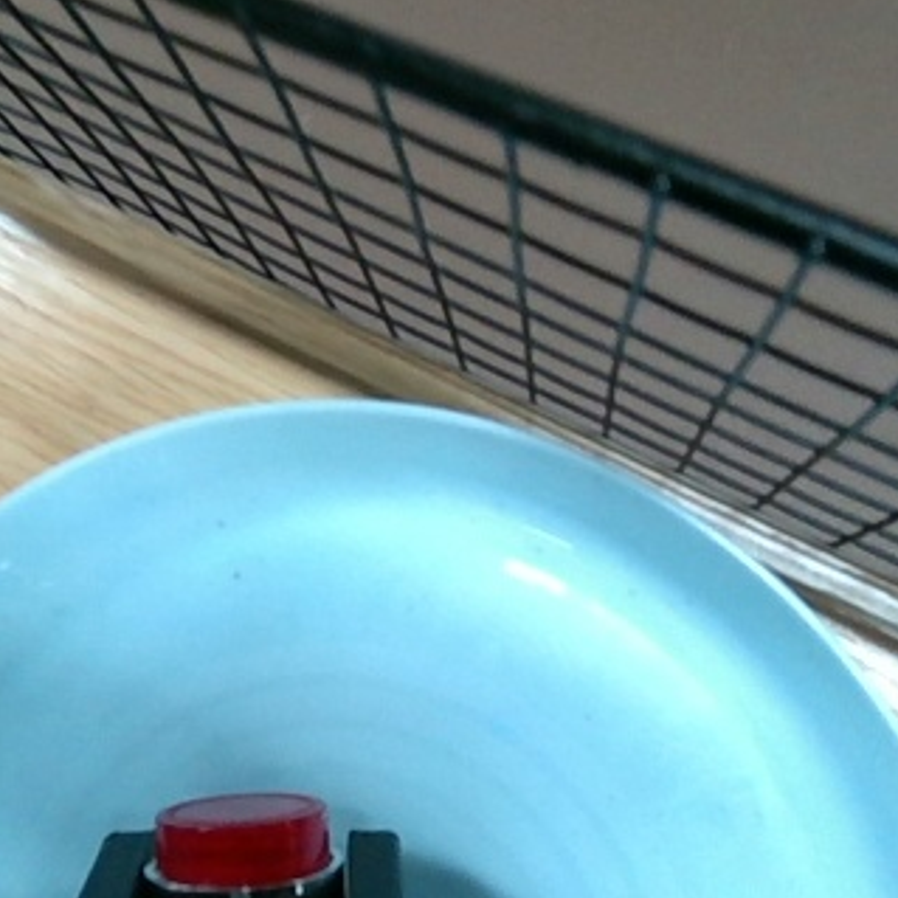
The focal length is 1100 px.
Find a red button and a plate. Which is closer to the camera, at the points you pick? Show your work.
Red button: at (246, 840), depth: about 13.4 cm
Plate: at (415, 615), depth: about 17.4 cm
Comparison: 13.4 < 17.4
Answer: red button
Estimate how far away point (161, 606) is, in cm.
18.0
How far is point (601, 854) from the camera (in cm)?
16.4
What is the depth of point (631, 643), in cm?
16.4
